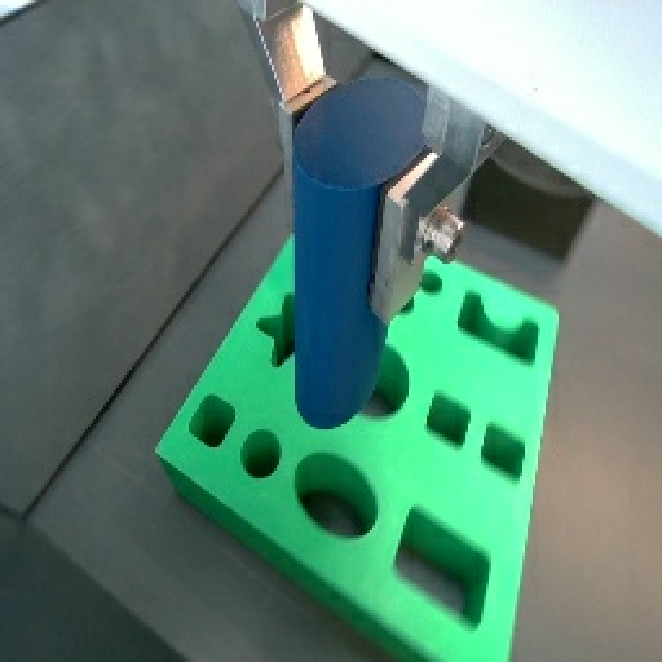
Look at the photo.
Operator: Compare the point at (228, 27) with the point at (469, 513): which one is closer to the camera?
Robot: Pretty sure it's the point at (469, 513).
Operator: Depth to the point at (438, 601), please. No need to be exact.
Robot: Close to 11 in.
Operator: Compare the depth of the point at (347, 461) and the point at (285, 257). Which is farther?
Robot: It would be the point at (285, 257).
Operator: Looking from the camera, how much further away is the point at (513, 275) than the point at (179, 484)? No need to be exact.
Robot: The point at (513, 275) sits 5 in further back.
